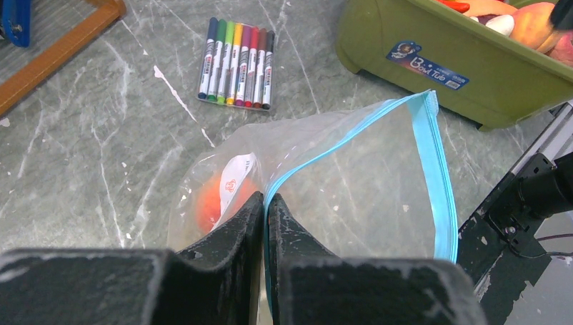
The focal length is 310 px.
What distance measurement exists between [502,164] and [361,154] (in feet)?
0.88

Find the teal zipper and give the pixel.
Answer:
[434,167]

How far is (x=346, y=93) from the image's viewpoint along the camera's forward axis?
0.49 m

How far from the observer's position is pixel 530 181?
475mm

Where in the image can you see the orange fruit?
(208, 203)

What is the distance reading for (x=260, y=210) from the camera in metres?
0.12

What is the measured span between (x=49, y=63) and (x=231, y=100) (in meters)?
0.21

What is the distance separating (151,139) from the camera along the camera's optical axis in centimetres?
37.0

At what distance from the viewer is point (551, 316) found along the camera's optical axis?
43.0 centimetres

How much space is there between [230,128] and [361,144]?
191mm

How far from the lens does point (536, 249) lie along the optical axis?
0.47 metres

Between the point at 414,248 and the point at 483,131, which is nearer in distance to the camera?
the point at 414,248

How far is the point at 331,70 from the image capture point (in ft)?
1.62

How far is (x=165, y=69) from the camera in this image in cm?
41.2

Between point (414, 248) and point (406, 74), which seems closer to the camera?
point (414, 248)

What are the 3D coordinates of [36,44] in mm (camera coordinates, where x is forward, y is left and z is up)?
(371, 312, 147)

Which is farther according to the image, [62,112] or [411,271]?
[62,112]

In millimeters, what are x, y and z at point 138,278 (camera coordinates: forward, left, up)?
(31, 15, -12)

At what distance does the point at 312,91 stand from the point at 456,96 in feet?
0.72
